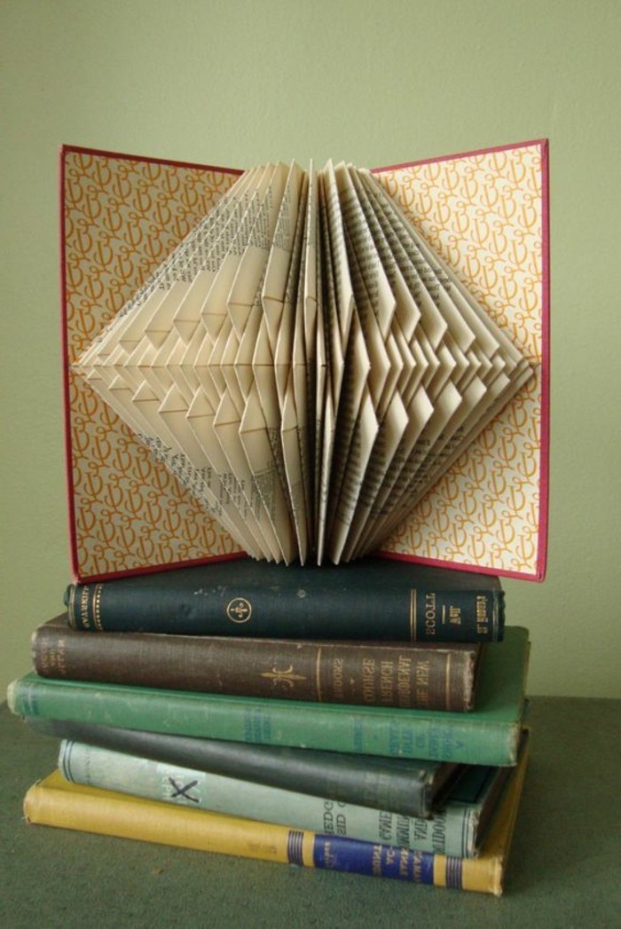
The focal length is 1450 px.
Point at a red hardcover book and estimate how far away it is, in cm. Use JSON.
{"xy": [265, 364], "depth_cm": 59.0}
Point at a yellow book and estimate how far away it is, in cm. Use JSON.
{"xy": [273, 838], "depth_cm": 60.7}
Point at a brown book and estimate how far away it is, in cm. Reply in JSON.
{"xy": [266, 667], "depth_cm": 60.3}
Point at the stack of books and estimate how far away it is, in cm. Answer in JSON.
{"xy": [291, 714], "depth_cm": 59.6}
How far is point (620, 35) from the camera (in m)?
0.793
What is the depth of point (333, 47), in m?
0.829
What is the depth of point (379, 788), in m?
0.582
